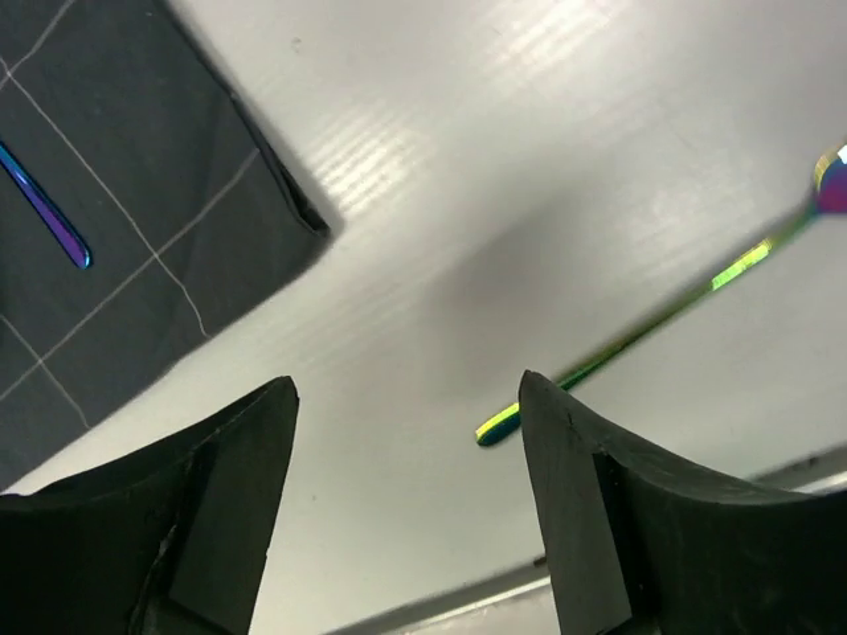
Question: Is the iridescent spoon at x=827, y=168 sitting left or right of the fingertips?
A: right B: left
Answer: A

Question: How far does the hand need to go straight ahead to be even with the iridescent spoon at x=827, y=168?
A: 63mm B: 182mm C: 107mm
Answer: A

